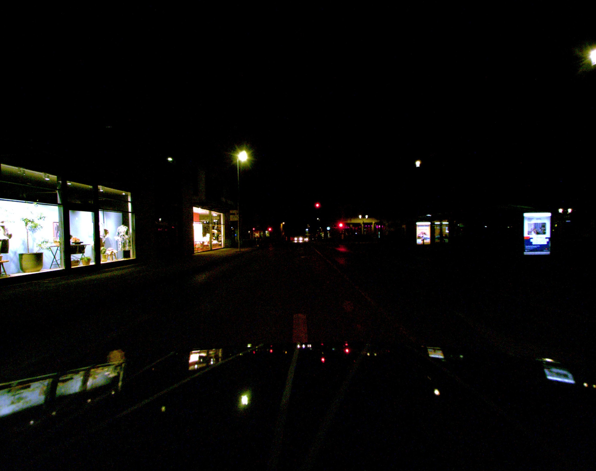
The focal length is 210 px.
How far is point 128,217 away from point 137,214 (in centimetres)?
127

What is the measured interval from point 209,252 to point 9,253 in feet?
37.1

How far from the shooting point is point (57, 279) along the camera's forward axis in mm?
7068

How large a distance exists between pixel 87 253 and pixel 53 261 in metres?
1.42

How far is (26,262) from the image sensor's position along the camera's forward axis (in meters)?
6.53

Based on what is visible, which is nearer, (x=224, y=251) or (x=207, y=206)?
(x=207, y=206)

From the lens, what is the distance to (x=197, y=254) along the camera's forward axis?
15867 mm

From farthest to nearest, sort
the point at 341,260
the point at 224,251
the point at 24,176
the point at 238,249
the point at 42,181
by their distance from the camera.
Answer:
the point at 238,249
the point at 224,251
the point at 341,260
the point at 42,181
the point at 24,176

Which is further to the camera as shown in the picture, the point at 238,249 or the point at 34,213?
the point at 238,249

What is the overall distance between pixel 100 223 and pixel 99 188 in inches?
65.5

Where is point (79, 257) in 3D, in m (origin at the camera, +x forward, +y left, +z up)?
(8.04, 8.42, -0.74)

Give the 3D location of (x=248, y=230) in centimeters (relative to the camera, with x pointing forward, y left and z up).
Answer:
(5327, 1290, 192)

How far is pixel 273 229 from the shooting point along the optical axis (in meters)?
52.6

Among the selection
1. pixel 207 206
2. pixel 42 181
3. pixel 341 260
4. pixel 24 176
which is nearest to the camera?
pixel 24 176

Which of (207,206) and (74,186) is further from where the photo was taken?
(207,206)

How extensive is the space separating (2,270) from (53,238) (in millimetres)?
1603

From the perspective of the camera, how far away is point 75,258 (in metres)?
8.43

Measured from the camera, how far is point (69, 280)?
7.31 m

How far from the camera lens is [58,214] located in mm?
7133

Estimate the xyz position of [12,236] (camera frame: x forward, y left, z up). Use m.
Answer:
(6.64, 9.09, 0.06)

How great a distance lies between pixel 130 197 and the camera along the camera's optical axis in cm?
1013

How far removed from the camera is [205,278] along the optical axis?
8.13m

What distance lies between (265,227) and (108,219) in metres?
43.3
